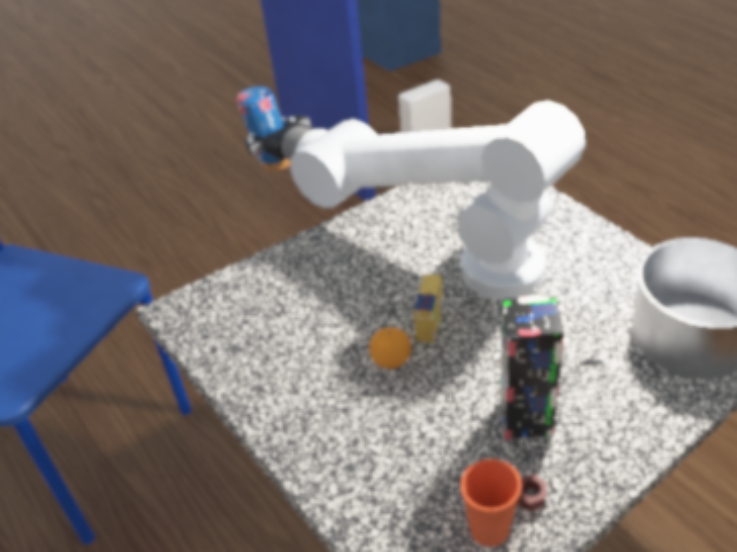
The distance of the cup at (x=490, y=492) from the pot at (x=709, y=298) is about 54cm.
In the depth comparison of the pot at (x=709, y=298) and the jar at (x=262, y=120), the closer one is the pot.
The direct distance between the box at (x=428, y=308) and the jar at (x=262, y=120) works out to 54cm.
